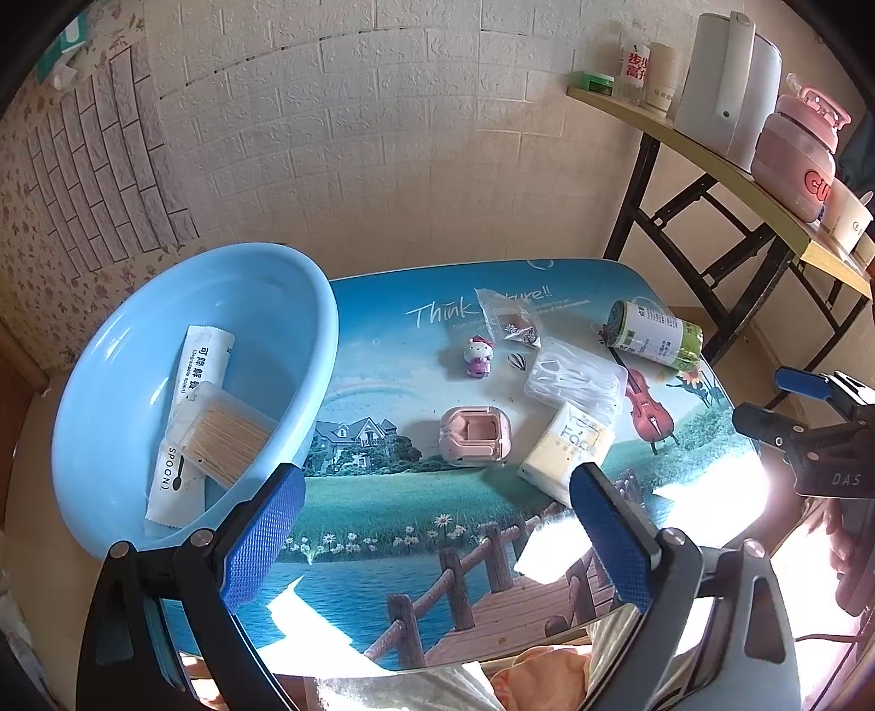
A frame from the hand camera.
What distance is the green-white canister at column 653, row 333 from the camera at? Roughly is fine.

The z-distance from the camera to the green-white canister at column 653, row 333 is 10 inches.

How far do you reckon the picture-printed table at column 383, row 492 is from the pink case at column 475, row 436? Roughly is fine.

A straight line from the picture-printed table at column 383, row 492 to the pink case at column 475, row 436 would be 3 inches long.

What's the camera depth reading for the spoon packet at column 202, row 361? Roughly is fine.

Relative to the camera, the spoon packet at column 202, row 361 sits at a depth of 10 inches.

